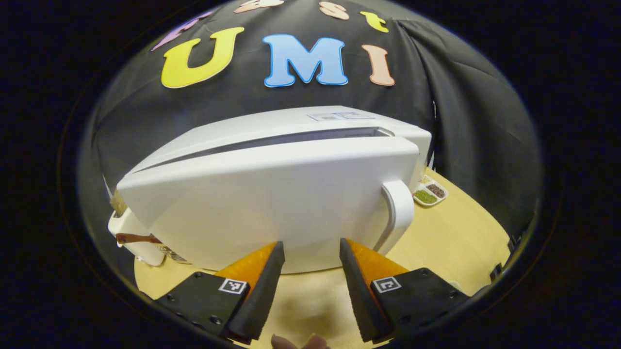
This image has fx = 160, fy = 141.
In camera coordinates, point (382, 115) has a depth of 67.9cm.
The distance between the lens and point (195, 197) is 10.1cm.
Comparing point (398, 96) with point (410, 216), the object at greater depth is point (398, 96).
